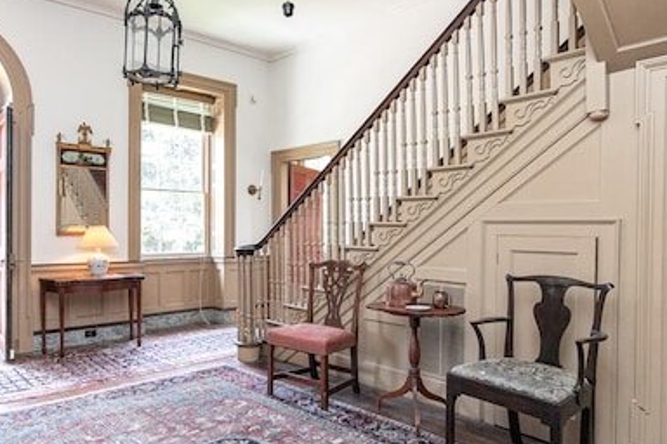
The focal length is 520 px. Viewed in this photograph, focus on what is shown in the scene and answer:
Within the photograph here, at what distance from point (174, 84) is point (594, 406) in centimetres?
320

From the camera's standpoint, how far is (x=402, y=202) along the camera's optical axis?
3.99 meters

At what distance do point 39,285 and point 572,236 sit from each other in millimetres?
4978

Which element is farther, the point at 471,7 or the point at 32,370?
the point at 32,370

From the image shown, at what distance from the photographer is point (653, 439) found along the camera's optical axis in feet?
9.38

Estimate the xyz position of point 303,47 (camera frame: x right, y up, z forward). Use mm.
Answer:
(-445, 2403, 7182)

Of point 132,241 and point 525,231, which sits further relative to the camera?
point 132,241

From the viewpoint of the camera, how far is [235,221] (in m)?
7.15

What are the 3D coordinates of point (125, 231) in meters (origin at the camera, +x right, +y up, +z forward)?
(-2.50, -0.12, 5.97)

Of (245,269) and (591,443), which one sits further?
(245,269)

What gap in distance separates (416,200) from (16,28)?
4459 millimetres

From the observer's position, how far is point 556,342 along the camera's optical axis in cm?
306

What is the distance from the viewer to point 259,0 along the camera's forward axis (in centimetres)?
572

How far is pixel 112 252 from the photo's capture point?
230 inches

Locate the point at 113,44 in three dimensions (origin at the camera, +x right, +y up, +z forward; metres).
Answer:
(-2.57, 2.08, 5.84)

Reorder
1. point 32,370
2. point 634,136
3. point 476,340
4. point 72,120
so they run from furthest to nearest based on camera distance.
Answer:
1. point 72,120
2. point 32,370
3. point 476,340
4. point 634,136

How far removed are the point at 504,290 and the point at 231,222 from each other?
175 inches

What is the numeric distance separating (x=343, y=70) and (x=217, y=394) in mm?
4428

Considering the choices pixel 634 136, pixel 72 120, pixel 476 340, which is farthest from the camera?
pixel 72 120

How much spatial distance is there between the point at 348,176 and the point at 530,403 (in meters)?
2.32

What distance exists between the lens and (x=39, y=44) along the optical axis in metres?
5.25

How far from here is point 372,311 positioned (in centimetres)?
422

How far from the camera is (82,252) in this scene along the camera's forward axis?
18.3 ft
